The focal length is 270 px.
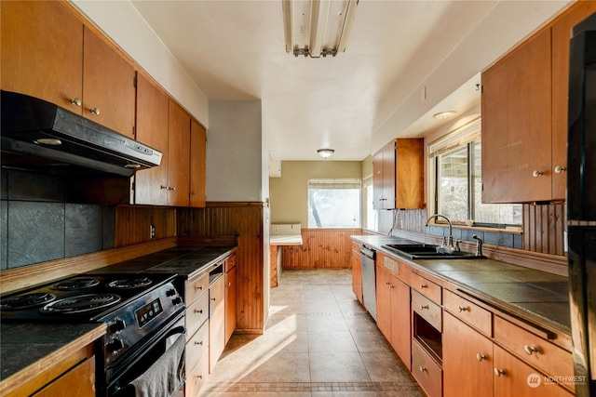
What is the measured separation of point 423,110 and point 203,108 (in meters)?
2.15

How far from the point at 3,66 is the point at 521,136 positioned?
2195 millimetres

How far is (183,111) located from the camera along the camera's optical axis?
2424 mm

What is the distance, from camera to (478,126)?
230 centimetres

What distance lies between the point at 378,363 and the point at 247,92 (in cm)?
281

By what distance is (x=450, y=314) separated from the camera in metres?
1.54

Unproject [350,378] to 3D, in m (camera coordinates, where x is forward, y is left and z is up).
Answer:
(2.13, -0.41, -1.42)

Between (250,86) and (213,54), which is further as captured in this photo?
(250,86)

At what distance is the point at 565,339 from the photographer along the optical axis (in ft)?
2.87

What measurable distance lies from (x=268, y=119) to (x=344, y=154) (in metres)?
2.72

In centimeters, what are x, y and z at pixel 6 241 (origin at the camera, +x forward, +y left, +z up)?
(125, 134, -20)

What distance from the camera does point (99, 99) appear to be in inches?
54.8

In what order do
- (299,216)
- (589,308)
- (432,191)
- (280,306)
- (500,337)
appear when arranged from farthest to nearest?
(299,216)
(280,306)
(432,191)
(500,337)
(589,308)

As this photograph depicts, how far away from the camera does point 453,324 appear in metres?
1.51

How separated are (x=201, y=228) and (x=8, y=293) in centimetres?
173

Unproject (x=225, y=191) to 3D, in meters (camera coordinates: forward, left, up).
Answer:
(2.93, 0.78, 0.08)

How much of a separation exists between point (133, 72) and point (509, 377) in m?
2.50

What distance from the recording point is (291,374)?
2.20m

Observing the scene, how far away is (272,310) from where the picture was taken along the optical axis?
11.6ft

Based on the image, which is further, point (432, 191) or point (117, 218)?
point (432, 191)

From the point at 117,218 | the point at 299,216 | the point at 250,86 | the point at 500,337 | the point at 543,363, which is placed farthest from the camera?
the point at 299,216

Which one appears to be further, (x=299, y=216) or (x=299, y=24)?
(x=299, y=216)

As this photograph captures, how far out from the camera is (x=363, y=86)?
2574mm
